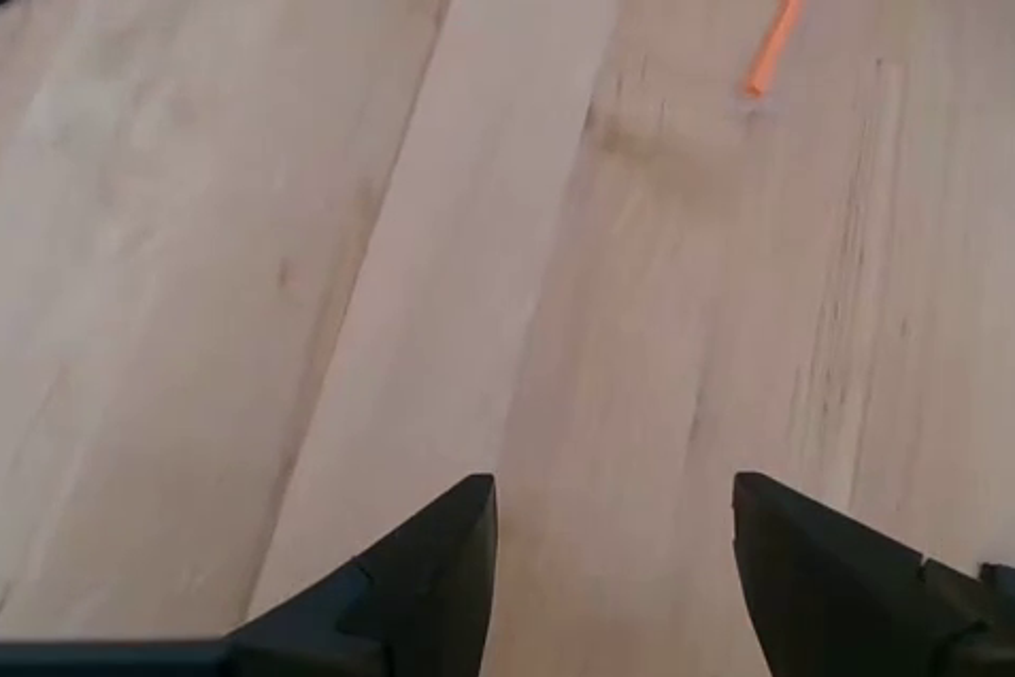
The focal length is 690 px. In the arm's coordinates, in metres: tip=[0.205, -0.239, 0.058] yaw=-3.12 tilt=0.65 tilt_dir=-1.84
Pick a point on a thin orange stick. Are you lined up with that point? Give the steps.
Thin orange stick: pixel (767, 62)
Going straight down, the gripper lands at: (546, 535)
Offset right in the image ≈ 0.067 m
Offset up in the image ≈ 0.141 m
Image right, in the arm's axes = (cos(yaw), sin(yaw)) = (cos(-3.12), sin(-3.12)) = (-1.000, -0.022)
Image up, in the arm's axes = (-sin(yaw), cos(yaw)) = (0.022, -1.000)
Move = offset right × image right + offset up × image up = 0.067 × (-1.000, -0.022) + 0.141 × (0.022, -1.000) = (-0.064, -0.142) m
Goal = tip + move = (0.205, -0.239) + (-0.064, -0.142) = (0.141, -0.381) m
Length of the move = √((-0.064)² + (-0.142)²) = 0.156 m
Lined up (within 0.02 m)? 0.156 ≥ 0.02, so no
